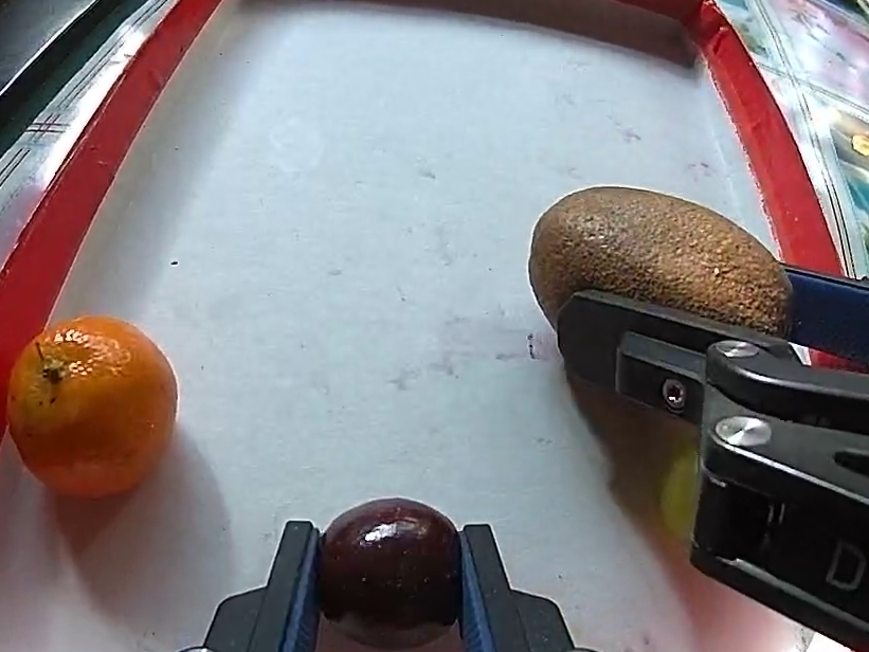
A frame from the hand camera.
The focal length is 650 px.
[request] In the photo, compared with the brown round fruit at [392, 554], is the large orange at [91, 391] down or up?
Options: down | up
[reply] up
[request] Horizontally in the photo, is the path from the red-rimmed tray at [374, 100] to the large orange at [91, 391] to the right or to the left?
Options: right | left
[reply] left
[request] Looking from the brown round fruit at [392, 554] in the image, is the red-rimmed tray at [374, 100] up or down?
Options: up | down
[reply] up
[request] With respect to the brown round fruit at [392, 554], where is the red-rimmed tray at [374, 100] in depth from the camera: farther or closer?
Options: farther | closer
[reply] farther
